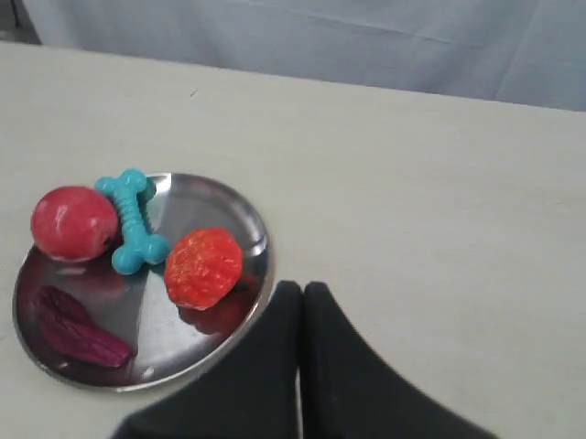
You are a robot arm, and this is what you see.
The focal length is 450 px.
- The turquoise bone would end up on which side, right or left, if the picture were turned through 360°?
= left
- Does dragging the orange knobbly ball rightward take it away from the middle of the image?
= no
